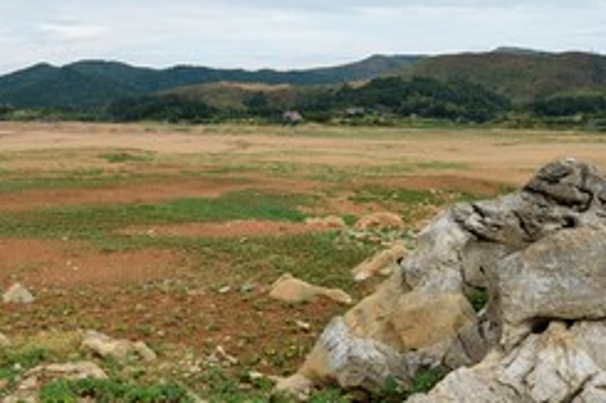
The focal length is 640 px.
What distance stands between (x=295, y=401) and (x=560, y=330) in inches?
193

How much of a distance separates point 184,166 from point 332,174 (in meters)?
16.6

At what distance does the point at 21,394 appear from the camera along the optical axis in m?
11.9

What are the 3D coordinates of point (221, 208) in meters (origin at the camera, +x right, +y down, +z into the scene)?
(-5.40, 0.57, 40.53)

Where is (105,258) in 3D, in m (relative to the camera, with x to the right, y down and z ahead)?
(-8.42, 2.45, 26.09)

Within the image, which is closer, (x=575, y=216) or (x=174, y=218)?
(x=575, y=216)

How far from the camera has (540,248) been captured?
1146 centimetres

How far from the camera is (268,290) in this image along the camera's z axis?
21622mm

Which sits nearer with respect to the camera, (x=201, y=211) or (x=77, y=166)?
(x=201, y=211)

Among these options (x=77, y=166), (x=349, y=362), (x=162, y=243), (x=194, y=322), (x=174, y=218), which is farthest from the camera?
(x=77, y=166)

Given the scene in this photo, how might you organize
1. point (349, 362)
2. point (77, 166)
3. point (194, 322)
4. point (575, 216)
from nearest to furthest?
point (349, 362) < point (575, 216) < point (194, 322) < point (77, 166)

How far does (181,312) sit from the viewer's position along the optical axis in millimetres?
19112

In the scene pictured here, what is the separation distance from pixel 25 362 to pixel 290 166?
57.8 m

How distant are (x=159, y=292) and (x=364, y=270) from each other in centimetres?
784

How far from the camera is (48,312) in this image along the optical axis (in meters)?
18.8

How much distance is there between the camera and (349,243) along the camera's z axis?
30290mm

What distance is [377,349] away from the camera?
507 inches

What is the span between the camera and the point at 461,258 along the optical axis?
16.0m

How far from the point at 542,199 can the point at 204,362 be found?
9400 millimetres

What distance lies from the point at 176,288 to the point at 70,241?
398 inches

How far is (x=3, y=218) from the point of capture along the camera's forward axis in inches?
1366

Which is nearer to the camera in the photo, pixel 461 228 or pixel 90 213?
pixel 461 228

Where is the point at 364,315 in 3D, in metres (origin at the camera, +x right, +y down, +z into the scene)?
(1.43, 2.80, 15.53)
